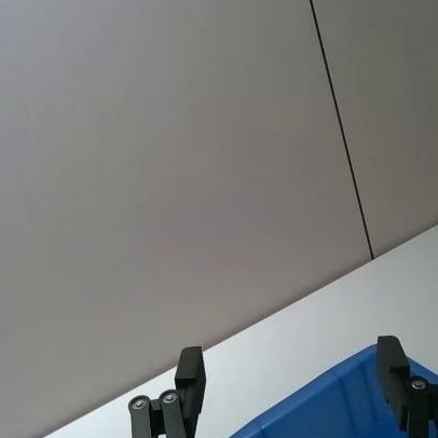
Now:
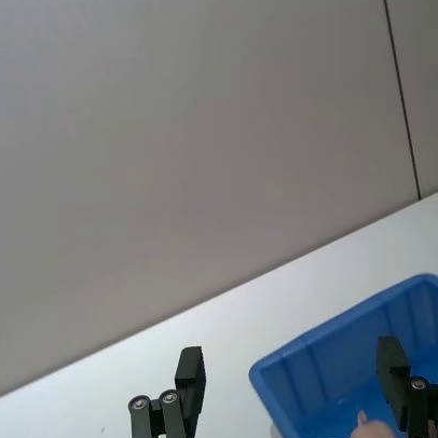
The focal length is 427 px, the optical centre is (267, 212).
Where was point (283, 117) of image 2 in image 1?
[232, 183]
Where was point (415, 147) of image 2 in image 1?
[363, 209]
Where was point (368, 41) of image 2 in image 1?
[313, 110]
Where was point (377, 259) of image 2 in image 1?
[330, 324]
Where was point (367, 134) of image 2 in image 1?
[316, 198]
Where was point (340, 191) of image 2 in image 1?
[292, 255]
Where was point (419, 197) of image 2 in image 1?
[371, 257]
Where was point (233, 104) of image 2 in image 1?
[182, 171]
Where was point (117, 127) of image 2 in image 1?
[59, 197]
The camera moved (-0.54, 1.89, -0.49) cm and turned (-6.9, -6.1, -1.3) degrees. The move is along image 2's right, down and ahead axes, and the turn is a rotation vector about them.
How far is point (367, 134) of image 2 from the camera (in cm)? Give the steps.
In image 1: (316, 198)
Lens distortion: small
Corrected for the turn = (316, 198) rotated by (6.9, 6.1, 1.3) degrees = (365, 147)
Disparity in y = 147 - 134 = 13 px
Pixels from centre = 147 - 212 = -65 px
Depth = (focal length * move down - pixels from centre * move ahead) / disparity = (427 * 1.89 - (-65) * (-0.49)) / 13 = (807.03 - 31.85) / 13 = 775.18 / 13 = 59.6 cm
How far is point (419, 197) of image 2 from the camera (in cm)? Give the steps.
In image 1: (371, 257)
Lens distortion: small
Corrected for the turn = (371, 257) rotated by (6.9, 6.1, 1.3) degrees = (419, 209)
Disparity in y = 209 - 197 = 12 px
Pixels from centre = 209 - 212 = -3 px
Depth = (focal length * move down - pixels from centre * move ahead) / disparity = (427 * 1.89 - (-3) * (-0.49)) / 12 = (807.03 - 1.47) / 12 = 805.56 / 12 = 67.1 cm
